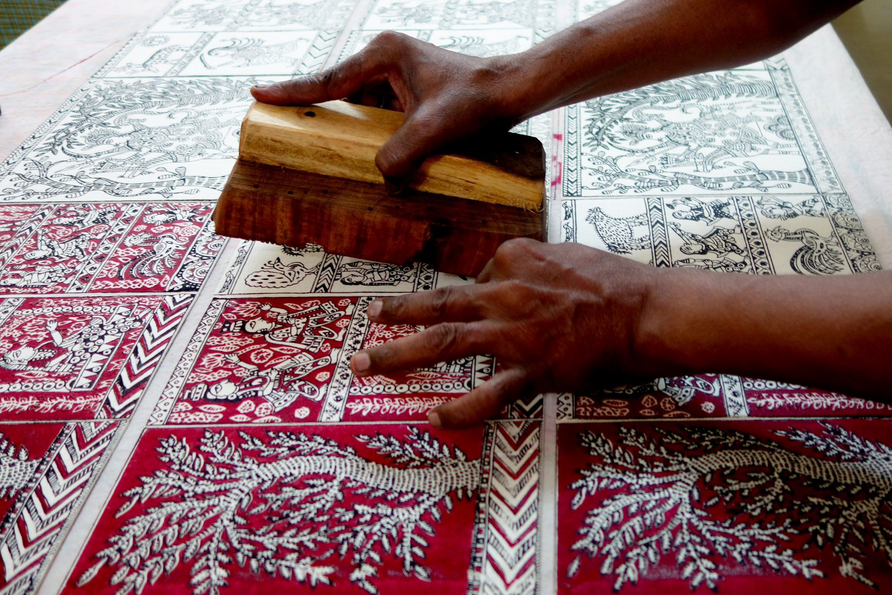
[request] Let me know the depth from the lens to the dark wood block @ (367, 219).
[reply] 591 millimeters
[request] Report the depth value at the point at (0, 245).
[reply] 658 millimeters
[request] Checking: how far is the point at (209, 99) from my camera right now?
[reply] 821 millimeters
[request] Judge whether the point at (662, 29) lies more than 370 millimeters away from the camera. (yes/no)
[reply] yes
